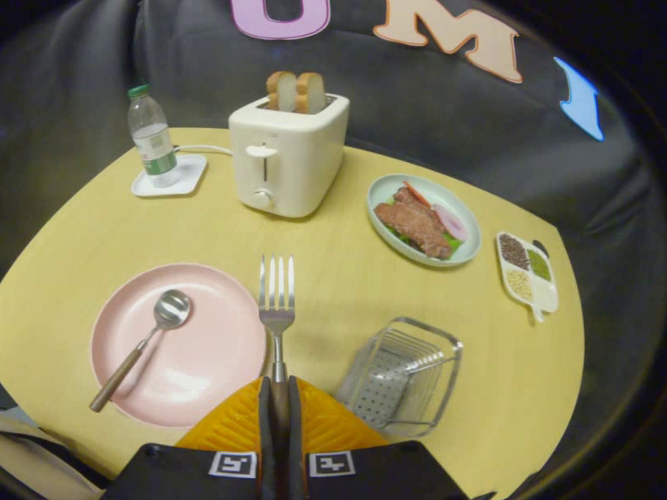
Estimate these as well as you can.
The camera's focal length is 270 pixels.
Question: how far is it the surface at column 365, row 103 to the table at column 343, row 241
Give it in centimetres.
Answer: 43.5 centimetres

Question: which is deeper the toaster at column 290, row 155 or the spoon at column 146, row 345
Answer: the toaster

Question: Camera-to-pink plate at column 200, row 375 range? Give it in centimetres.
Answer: 22.7 centimetres

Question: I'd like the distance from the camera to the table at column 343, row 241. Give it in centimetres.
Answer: 38.7 centimetres

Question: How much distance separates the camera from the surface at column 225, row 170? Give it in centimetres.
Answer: 46.4 centimetres

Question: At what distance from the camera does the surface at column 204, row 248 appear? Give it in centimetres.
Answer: 34.3 centimetres

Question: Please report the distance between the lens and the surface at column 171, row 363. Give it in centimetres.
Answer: 22.7 centimetres

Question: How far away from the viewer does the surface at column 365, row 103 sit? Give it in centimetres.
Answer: 55.6 centimetres

